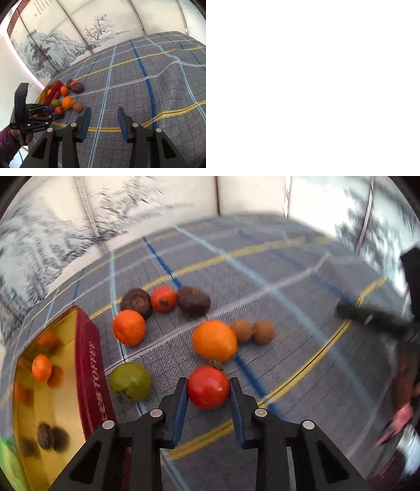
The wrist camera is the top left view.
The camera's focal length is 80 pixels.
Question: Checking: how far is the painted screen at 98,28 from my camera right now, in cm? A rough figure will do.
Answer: 55 centimetres

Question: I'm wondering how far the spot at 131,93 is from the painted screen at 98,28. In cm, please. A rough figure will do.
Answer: 61 centimetres

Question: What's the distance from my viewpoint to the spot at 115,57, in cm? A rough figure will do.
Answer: 34 centimetres

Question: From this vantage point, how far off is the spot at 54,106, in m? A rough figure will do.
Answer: 0.25 metres

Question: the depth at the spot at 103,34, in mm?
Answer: 577 millimetres

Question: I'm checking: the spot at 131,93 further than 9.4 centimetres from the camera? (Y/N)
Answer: Y

